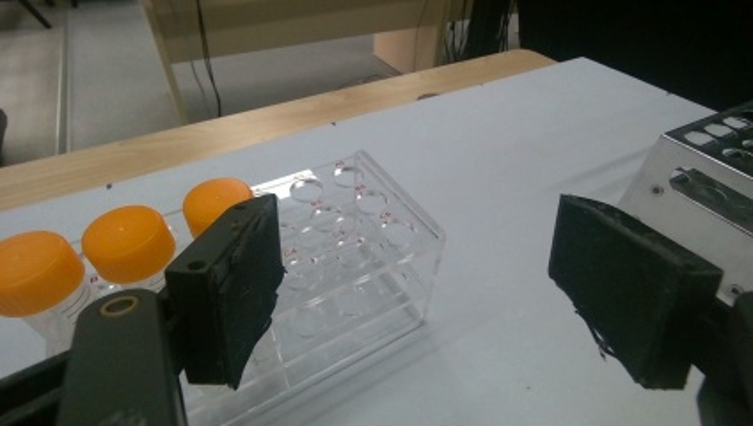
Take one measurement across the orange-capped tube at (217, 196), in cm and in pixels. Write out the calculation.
Actual span ~ 1.9 cm
Edge pixels: (185, 219), (239, 181)
Span in the image = sqrt((239 - 185)**2 + (219 - 181)**2) = 66 px
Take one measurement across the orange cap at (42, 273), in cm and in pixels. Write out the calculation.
Actual span ~ 2.1 cm
Edge pixels: (42, 231), (42, 309)
Span in the image = 309 - 231 = 78 px
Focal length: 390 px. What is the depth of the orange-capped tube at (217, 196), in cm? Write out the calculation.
Distance from the camera = focal length * actual span / span in the image = 390 * 1.9 / 66 = 11.2 cm
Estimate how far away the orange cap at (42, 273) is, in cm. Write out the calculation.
Distance from the camera = focal length * actual span / span in the image = 390 * 2.1 / 78 = 10.5 cm
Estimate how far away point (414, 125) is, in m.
0.39
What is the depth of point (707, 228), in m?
0.24
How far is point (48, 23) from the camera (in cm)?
250.9
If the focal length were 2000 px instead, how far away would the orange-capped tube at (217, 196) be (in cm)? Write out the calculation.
Distance from the camera = focal length * actual span / span in the image = 2000 * 1.9 / 66 = 57.6 cm
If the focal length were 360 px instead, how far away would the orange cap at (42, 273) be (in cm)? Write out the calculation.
Distance from the camera = focal length * actual span / span in the image = 360 * 2.1 / 78 = 9.7 cm
